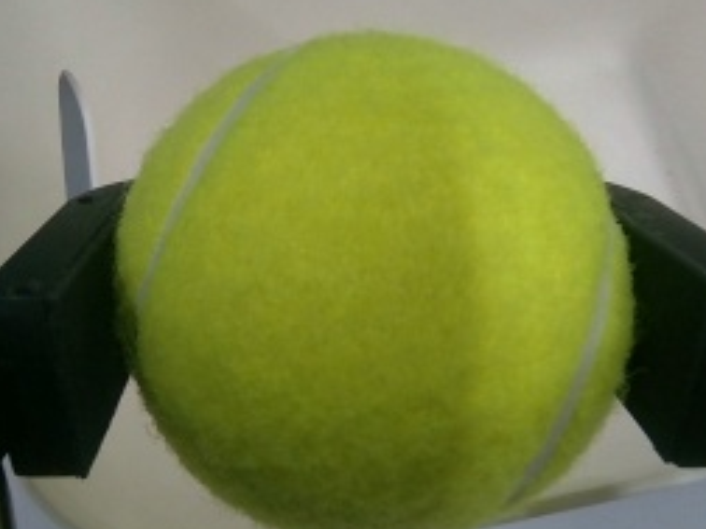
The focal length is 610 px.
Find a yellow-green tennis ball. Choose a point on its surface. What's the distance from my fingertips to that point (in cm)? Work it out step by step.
Where the fingertips would meet: pixel (358, 267), depth ~ 11.2 cm
Yellow-green tennis ball: pixel (374, 258), depth ~ 6.4 cm
Forward = object depth - fingertip depth = 6.4 - 11.2 = -4.8 cm
Right of the fingertips ~ -0.2 cm
Down from the fingertips ~ -0.4 cm
Total distance = sqrt(forward**2 + right**2 + down**2) = sqrt((-4.8)**2 + (-0.2)**2 + (-0.4)**2) = 4.8 cm
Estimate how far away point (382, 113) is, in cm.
7.0
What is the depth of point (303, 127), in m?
0.070
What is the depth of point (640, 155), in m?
0.279
